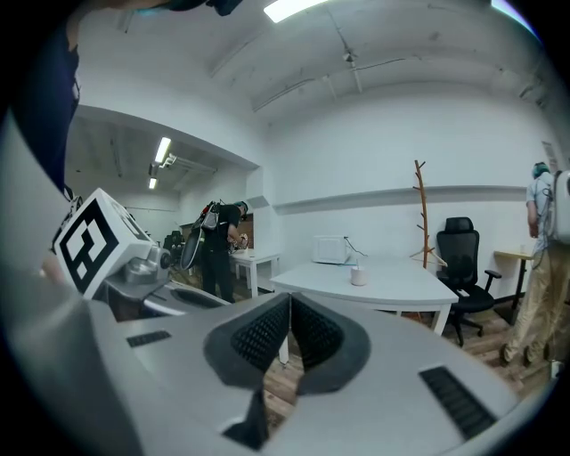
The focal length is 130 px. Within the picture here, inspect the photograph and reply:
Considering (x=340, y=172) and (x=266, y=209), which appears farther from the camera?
(x=266, y=209)

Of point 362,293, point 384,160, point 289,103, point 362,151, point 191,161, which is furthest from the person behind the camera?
point 191,161

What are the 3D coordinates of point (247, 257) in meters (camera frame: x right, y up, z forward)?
(-0.469, -0.370, 1.525)

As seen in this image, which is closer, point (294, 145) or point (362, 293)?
point (362, 293)

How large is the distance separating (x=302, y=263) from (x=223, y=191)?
8.610ft

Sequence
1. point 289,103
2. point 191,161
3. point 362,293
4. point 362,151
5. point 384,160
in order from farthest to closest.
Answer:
point 191,161
point 289,103
point 362,151
point 384,160
point 362,293

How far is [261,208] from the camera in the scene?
2211 millimetres

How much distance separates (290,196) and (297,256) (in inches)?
35.17

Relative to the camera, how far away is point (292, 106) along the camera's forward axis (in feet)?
6.011

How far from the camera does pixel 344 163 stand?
1511 millimetres

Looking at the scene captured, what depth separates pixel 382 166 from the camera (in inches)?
49.64

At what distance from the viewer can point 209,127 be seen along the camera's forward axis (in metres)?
1.348

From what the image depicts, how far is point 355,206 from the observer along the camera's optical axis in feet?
5.089

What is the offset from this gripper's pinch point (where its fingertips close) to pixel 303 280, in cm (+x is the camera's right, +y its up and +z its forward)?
(10.6, -28.1, 67.9)

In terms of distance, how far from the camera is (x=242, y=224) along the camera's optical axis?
2.782 meters

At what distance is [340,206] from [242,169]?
2229 mm

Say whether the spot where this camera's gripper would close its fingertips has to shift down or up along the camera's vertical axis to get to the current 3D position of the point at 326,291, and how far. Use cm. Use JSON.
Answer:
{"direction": "down", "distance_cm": 27.3}

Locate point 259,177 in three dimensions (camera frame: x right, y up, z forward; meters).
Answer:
(-0.441, 0.786, 2.068)

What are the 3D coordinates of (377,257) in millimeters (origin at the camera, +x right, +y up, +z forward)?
(950, -331, 1244)

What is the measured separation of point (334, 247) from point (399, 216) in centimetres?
92.1

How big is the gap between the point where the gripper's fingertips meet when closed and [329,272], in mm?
895

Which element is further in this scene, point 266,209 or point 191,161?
point 191,161

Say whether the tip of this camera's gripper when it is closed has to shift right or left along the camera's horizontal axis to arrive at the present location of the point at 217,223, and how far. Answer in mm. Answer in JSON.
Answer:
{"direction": "left", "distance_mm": 780}

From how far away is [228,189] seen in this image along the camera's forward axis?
3006mm

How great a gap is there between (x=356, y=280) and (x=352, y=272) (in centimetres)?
5.5

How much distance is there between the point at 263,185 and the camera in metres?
2.012

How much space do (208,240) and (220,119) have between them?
1625 millimetres
